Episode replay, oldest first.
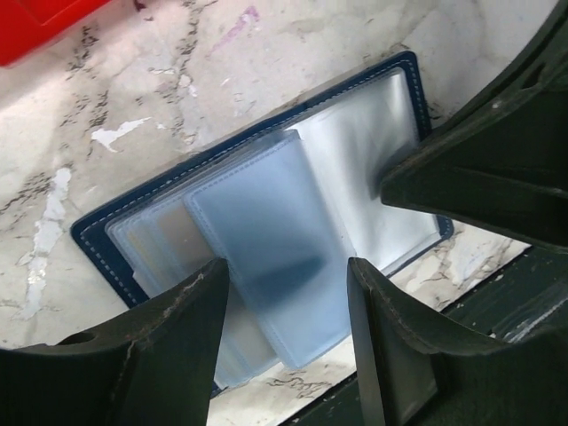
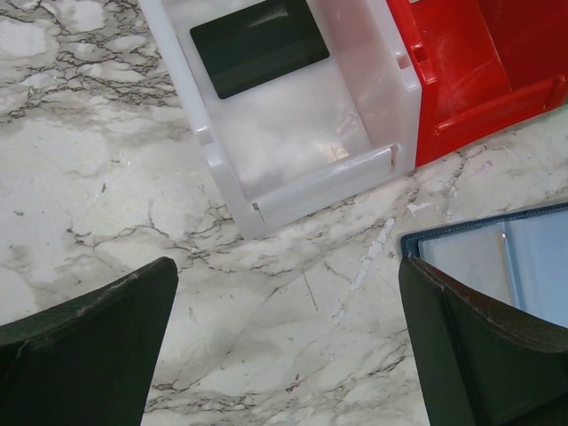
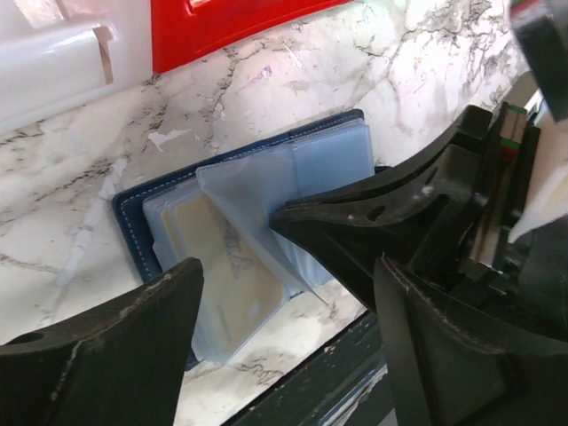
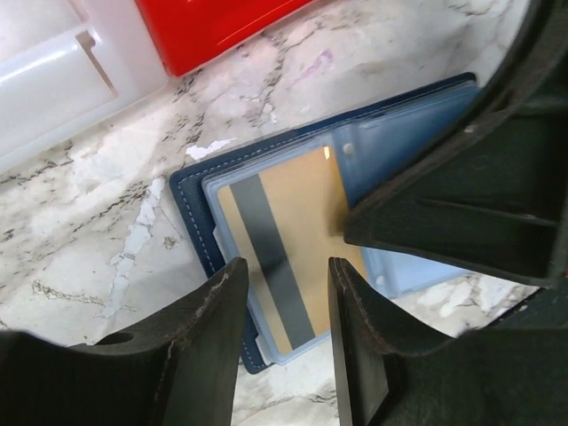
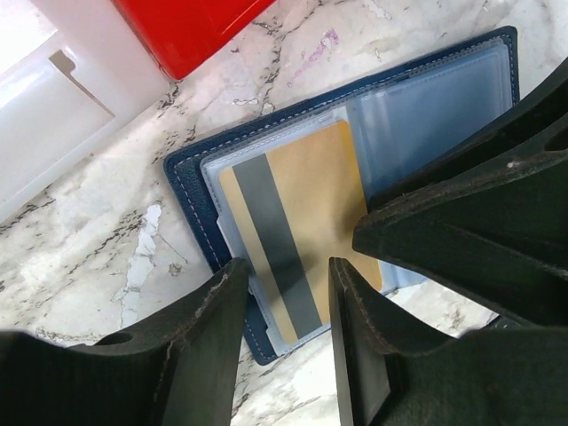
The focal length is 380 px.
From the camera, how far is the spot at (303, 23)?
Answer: 13.6 cm.
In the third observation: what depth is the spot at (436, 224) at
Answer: 13.2 cm.
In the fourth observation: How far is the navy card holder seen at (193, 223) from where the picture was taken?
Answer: 16.0 cm.
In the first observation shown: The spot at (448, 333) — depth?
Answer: 7.3 cm.
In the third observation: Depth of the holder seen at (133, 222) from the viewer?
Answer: 17.8 cm.
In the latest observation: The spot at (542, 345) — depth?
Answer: 3.1 cm.
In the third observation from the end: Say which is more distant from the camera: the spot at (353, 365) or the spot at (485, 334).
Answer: The spot at (353, 365).
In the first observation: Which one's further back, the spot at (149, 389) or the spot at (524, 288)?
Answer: The spot at (524, 288).
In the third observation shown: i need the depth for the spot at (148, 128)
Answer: 17.7 cm.
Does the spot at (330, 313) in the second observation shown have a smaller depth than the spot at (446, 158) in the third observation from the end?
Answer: Nope.
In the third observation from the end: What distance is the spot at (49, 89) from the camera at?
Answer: 12.0 cm.
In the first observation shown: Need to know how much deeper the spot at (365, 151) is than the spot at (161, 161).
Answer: 2.9 cm.
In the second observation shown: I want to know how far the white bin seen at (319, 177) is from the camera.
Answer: 22.7 cm.
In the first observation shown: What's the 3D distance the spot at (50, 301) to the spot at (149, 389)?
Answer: 10.2 cm.
